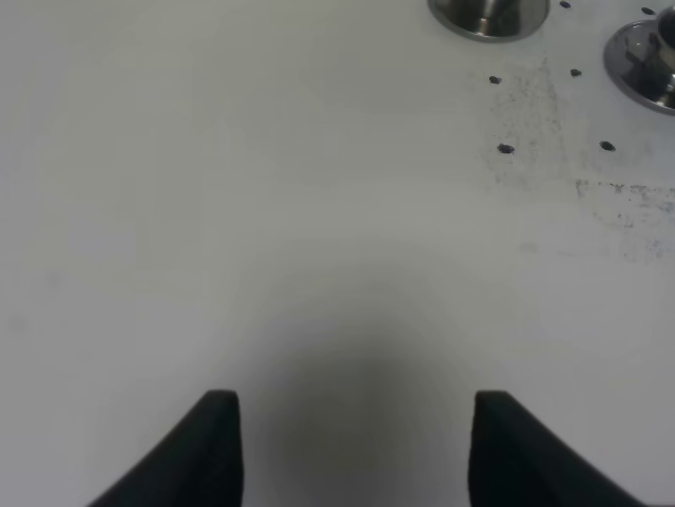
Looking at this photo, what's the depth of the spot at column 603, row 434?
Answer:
315 millimeters
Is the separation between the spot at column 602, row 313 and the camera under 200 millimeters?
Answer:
no
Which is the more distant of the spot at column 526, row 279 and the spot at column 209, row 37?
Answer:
the spot at column 209, row 37
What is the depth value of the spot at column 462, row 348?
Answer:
336 millimeters
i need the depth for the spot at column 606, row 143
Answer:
432 millimeters
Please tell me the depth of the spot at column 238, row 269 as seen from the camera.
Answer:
352 millimeters
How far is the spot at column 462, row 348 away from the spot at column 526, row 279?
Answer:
61 millimeters
